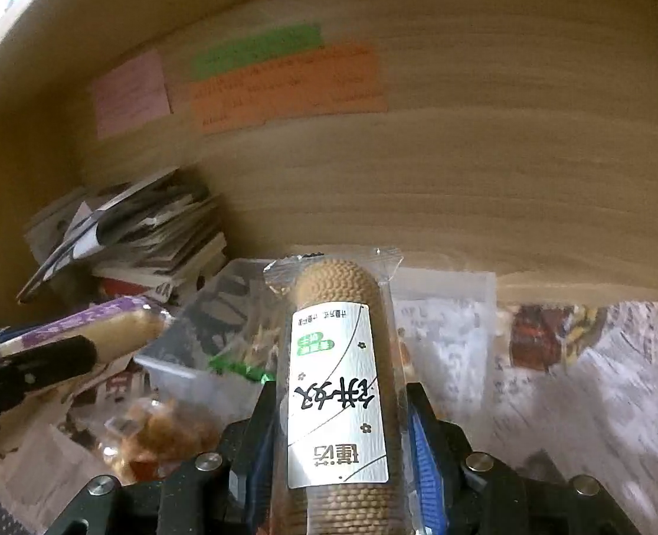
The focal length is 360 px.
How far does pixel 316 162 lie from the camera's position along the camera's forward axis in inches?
13.49

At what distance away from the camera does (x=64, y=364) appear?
133 mm

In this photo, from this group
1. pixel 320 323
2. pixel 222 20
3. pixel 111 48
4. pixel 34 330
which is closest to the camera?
pixel 320 323

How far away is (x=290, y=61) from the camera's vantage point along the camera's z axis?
0.295 m

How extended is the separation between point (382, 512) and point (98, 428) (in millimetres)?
331

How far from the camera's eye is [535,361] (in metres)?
0.281

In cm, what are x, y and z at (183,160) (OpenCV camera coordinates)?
(-16.9, -12.7, 39.1)

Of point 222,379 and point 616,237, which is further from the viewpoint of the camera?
point 616,237

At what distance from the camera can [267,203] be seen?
1.268ft

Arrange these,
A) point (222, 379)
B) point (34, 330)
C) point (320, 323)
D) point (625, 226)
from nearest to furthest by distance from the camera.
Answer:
point (320, 323) < point (34, 330) < point (222, 379) < point (625, 226)

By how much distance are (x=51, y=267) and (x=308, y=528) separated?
1.233 feet

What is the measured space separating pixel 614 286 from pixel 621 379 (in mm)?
99

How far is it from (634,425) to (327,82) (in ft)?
1.266

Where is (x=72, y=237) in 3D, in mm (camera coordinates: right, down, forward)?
(-249, -36, 291)

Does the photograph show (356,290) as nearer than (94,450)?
Yes

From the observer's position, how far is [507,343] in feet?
1.001

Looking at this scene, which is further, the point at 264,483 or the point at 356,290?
the point at 356,290

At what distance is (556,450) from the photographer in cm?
19.7

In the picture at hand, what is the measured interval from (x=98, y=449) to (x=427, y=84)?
1.413ft

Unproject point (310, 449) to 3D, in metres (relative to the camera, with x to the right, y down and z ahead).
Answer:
(-0.005, 0.046, 0.084)

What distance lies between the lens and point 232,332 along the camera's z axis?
14.58 inches

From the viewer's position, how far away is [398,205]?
33.6 centimetres

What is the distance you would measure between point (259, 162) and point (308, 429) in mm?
320
